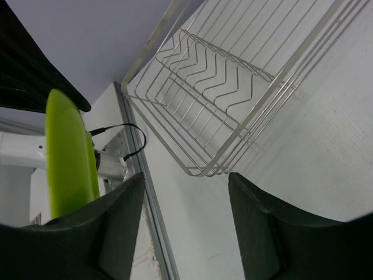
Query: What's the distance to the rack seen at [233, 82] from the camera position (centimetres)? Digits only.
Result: 44.5
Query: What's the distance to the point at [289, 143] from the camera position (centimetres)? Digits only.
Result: 35.3
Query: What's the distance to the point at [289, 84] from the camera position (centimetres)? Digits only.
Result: 37.7
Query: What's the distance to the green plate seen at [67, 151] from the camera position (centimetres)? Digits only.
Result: 10.2
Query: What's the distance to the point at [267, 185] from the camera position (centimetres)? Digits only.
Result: 35.7
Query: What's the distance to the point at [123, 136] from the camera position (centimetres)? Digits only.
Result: 60.6
